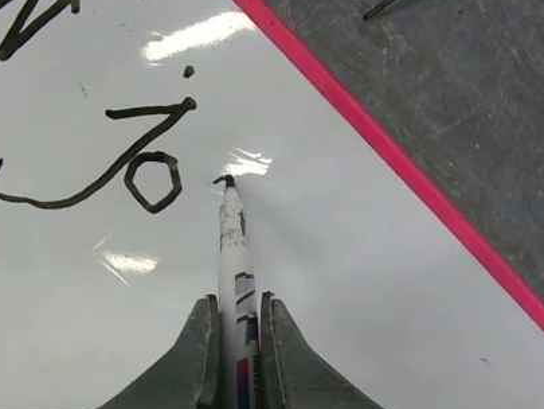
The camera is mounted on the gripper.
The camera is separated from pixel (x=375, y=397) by 8in.
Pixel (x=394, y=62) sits 17in from the camera.
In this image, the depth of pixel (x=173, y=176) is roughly 8in.
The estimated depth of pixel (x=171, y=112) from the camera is 7in.
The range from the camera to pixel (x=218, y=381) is 4in.
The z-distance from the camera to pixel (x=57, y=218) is 8in.
